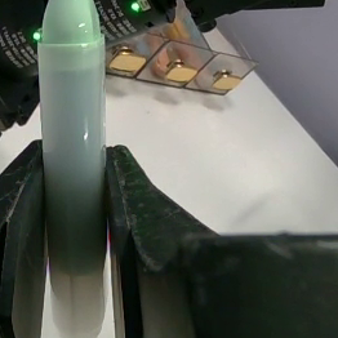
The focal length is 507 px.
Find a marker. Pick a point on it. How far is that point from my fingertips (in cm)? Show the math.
Where the fingertips would meet: pixel (79, 153), depth ≈ 14.9 cm
Marker: pixel (74, 91), depth ≈ 11.1 cm
Forward = object depth - fingertip depth = 11.1 - 14.9 = -3.8 cm
Right of the fingertips ≈ 0.0 cm
Down from the fingertips ≈ -1.8 cm
Total distance = sqrt(forward^2 + right^2 + down^2) = sqrt((-3.8)^2 + 0.0^2 + (-1.8)^2) = 4.2 cm
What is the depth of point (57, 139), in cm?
11.6
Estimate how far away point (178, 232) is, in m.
0.08
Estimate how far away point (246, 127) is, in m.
0.64
